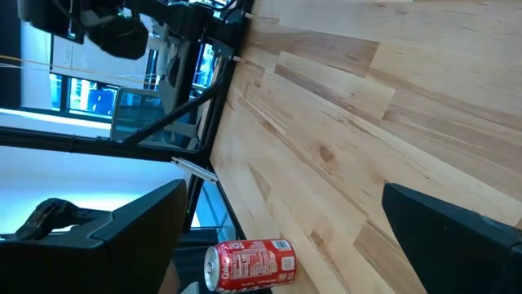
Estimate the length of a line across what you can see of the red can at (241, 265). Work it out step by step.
Physical size ~ 12.9 cm
Edge pixels: (205, 268), (295, 263)
Size in pixels = sqrt((295 - 205)**2 + (268 - 263)**2) = 90 px
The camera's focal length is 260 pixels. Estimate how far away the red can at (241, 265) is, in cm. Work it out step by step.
Distance from the camera = focal length * physical size / size in pixels = 260 * 12.9 / 90 = 37.3 cm
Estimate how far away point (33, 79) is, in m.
2.627
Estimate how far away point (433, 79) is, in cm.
24.9
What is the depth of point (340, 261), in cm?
32.0
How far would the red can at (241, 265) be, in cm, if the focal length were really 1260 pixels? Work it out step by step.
Distance from the camera = focal length * physical size / size in pixels = 1260 * 12.9 / 90 = 180.6 cm
